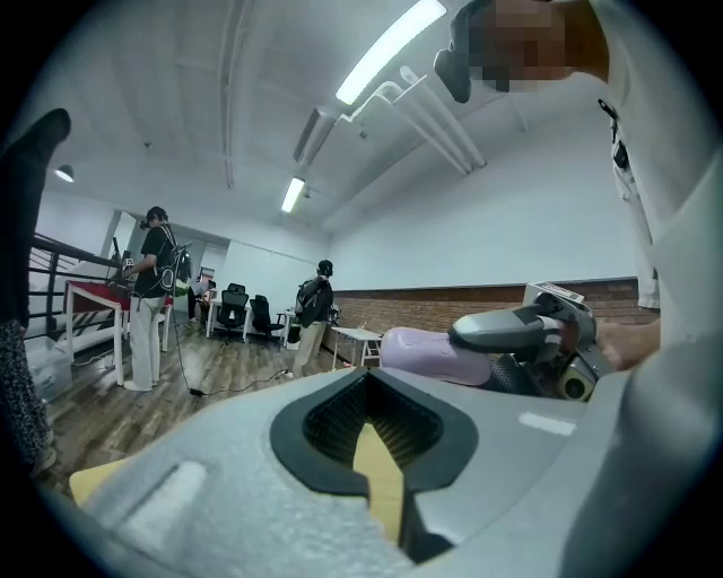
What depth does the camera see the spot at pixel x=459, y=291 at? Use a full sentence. The spot at pixel x=459, y=291 is at a depth of 165 centimeters.
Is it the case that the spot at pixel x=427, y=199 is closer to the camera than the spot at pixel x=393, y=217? Yes
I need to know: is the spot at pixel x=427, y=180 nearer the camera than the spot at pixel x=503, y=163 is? No
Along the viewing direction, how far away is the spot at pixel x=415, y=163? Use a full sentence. The image puts the spot at pixel x=415, y=163 at a depth of 208 centimeters.
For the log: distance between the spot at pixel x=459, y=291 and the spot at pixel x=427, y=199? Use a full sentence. The distance of the spot at pixel x=459, y=291 from the spot at pixel x=427, y=199 is about 132 centimeters.
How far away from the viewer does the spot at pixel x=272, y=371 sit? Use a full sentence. In this image, the depth of the spot at pixel x=272, y=371 is roughly 208 centimeters.
